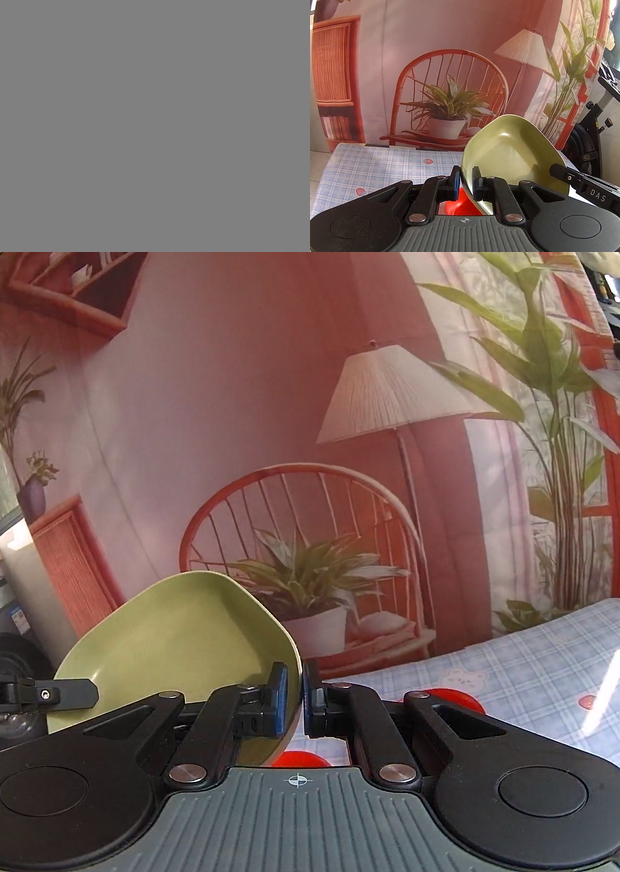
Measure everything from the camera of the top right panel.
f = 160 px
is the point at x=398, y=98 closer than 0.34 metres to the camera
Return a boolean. false
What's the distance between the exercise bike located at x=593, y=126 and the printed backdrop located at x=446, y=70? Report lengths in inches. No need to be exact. 34 inches
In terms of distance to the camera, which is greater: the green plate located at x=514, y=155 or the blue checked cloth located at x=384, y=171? the blue checked cloth
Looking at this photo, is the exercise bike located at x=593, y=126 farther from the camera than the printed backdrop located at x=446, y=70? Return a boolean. true
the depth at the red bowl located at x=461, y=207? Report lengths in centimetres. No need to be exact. 36 centimetres
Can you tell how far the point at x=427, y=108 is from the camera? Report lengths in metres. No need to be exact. 0.55 metres
